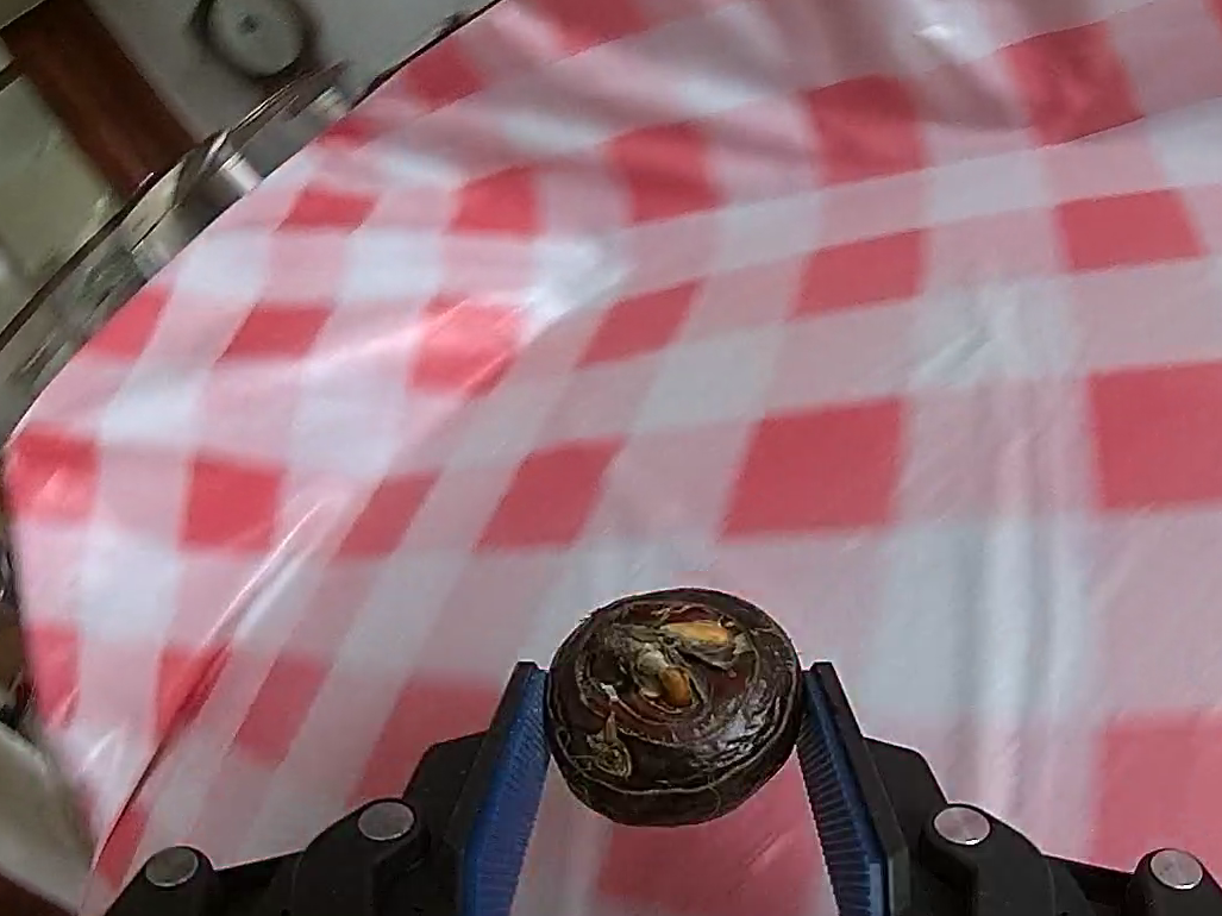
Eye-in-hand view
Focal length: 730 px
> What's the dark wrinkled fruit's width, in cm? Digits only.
3.8
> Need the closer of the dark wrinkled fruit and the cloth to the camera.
dark wrinkled fruit
